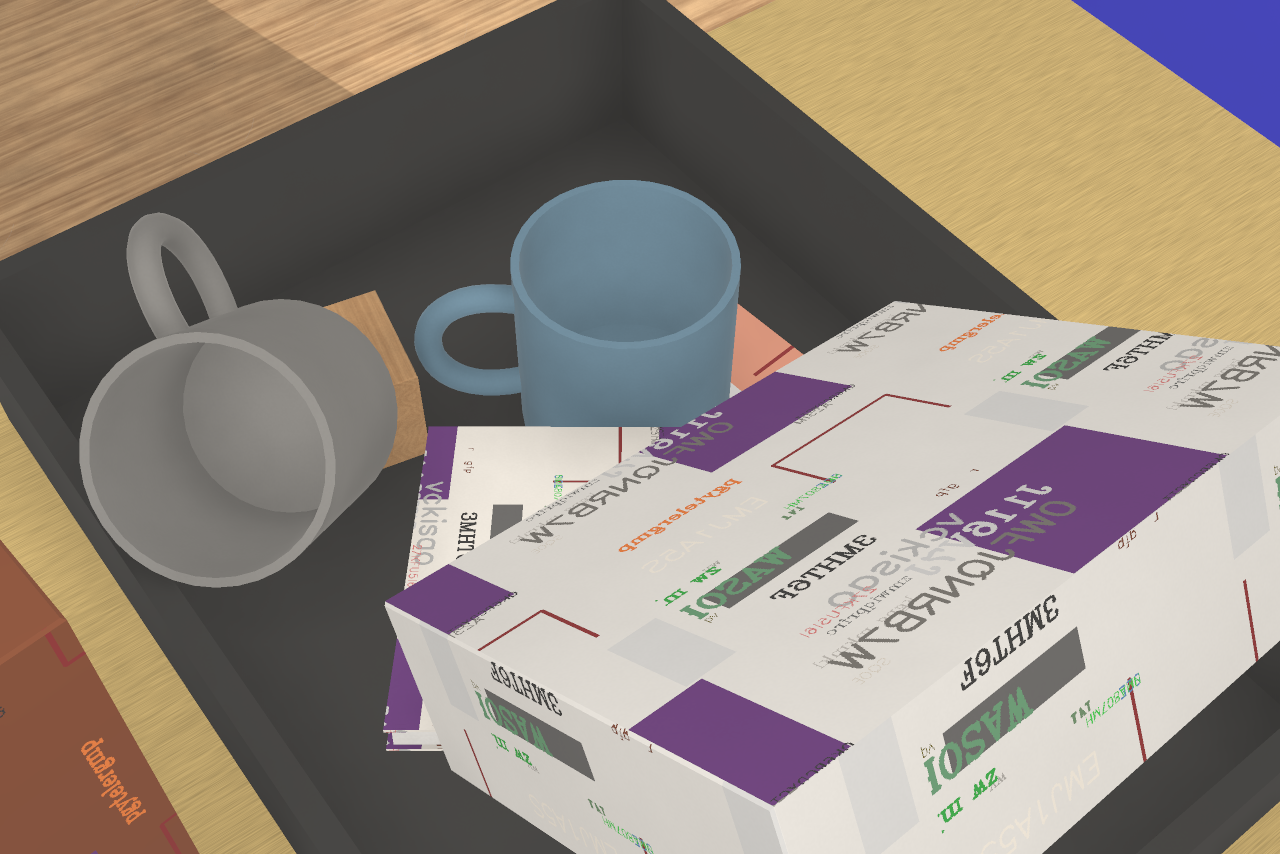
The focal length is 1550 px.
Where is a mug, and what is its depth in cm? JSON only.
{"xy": [230, 424], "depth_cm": 53.8}
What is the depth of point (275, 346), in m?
0.460
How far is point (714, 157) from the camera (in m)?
0.653
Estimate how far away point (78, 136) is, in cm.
157.0
